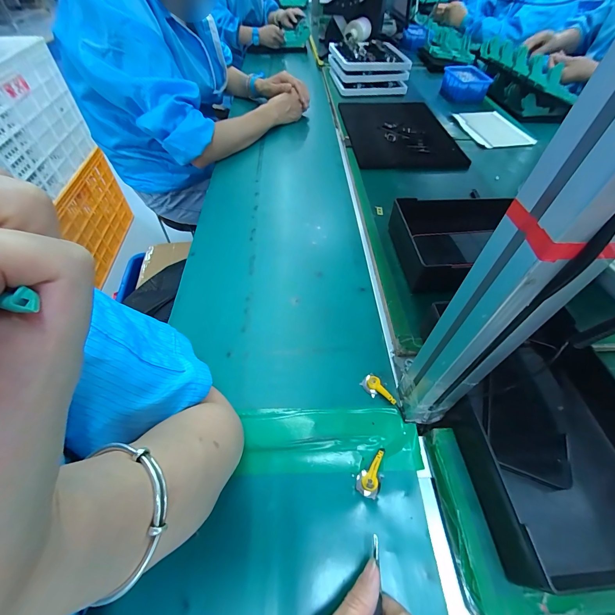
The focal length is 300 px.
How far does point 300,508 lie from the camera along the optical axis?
308 mm

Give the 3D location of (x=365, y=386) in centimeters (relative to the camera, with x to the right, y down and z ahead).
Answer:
(7.2, 9.7, 37.0)

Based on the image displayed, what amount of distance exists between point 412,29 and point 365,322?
4.851 ft

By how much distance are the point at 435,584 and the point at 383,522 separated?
5.9 cm

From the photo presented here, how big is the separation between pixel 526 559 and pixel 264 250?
1.590 ft

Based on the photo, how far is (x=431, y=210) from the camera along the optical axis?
20.33 inches

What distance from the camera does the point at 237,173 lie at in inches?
26.30

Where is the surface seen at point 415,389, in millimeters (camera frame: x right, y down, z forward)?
(112, 85, 311)

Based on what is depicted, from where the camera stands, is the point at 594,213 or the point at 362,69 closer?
the point at 594,213

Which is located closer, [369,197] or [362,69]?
[369,197]

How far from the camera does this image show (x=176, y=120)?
24.51 inches

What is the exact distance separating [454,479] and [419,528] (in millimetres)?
58

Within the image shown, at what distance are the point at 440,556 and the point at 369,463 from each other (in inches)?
3.78

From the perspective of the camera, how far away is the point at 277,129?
31.32 inches

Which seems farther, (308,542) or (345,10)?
(345,10)

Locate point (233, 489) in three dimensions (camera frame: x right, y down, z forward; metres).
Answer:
(-0.076, 0.187, 0.310)

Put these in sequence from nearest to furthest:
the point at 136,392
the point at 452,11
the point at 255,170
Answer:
1. the point at 136,392
2. the point at 255,170
3. the point at 452,11

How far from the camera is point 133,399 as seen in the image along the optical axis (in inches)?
8.95

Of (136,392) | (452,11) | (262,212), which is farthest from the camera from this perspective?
(452,11)

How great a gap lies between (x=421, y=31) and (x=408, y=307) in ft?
4.66

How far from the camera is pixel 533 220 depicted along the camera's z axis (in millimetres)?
154

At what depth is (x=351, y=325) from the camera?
0.43 m

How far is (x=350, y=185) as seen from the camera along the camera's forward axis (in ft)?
2.13
